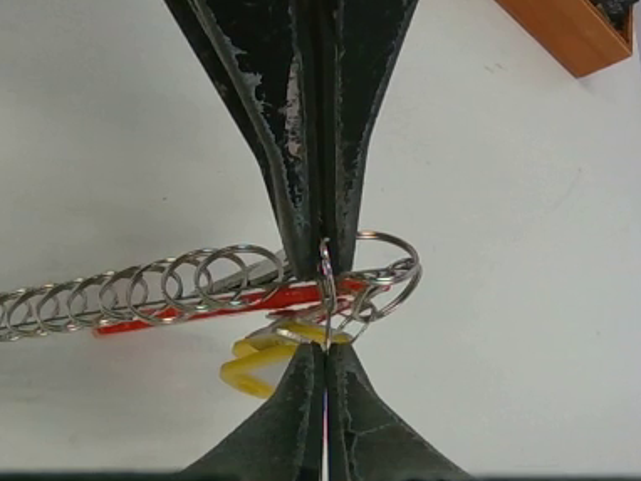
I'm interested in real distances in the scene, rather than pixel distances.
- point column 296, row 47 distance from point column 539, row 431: 14.8 inches
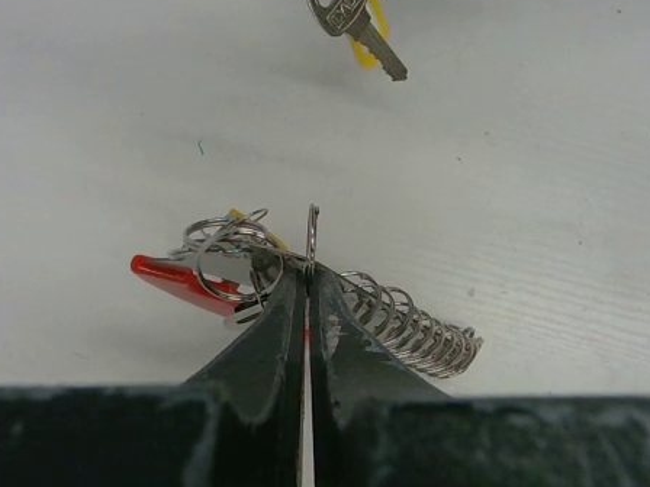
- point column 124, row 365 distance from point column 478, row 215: 7.4 inches
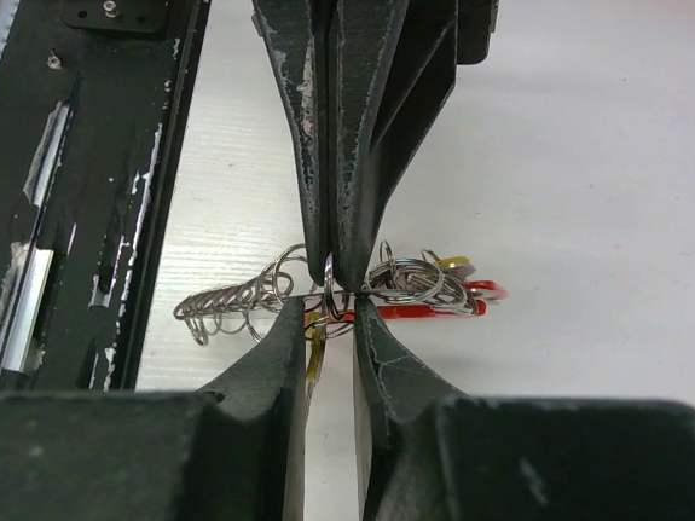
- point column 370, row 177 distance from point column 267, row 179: 7.3 inches
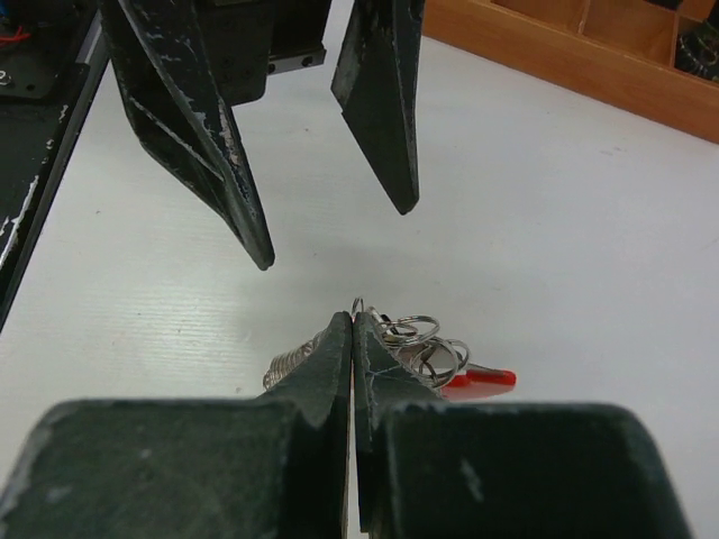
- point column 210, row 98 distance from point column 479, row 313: 9.3 inches
